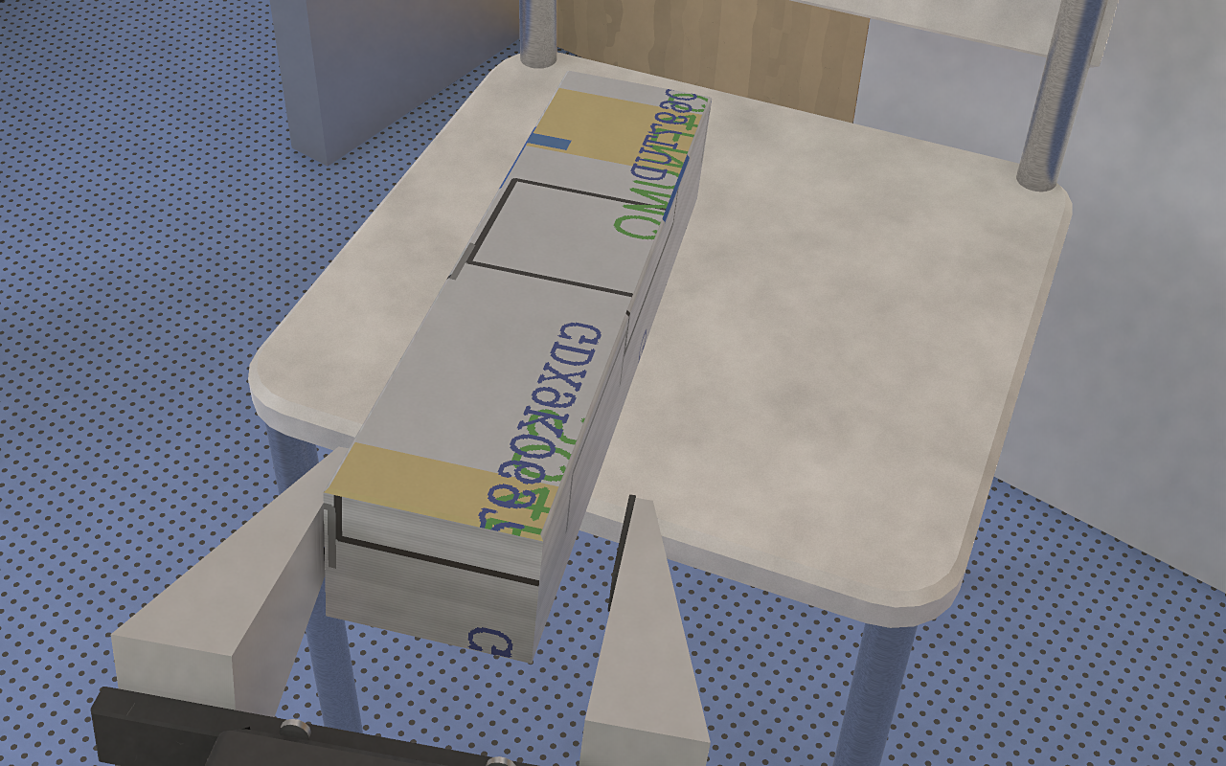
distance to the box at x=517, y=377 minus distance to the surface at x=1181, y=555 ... -108 cm
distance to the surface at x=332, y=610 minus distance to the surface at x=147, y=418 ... -122 cm
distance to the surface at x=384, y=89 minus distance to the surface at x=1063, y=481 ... 41 cm
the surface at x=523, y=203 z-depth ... 38 cm
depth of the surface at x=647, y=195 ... 38 cm
